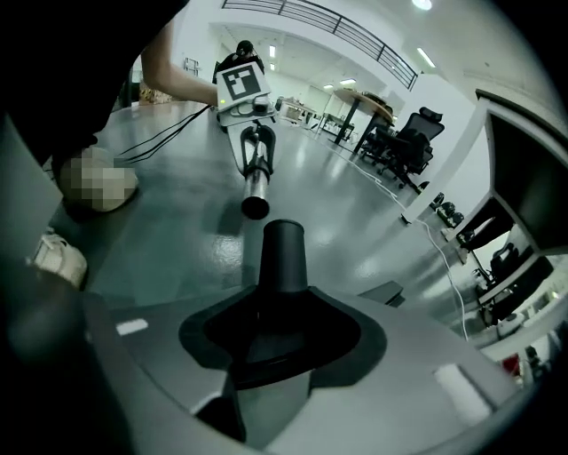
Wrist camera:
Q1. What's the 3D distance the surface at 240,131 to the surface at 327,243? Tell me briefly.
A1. Around 27.6 centimetres.

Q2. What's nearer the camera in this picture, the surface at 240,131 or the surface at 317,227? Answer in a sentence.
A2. Pretty sure it's the surface at 240,131.

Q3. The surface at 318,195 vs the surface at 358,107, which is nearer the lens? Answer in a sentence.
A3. The surface at 318,195 is the nearer one.

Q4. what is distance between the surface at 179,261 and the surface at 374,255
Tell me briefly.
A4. Estimated: 38.4 centimetres.

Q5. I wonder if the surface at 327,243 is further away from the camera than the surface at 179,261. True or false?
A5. true

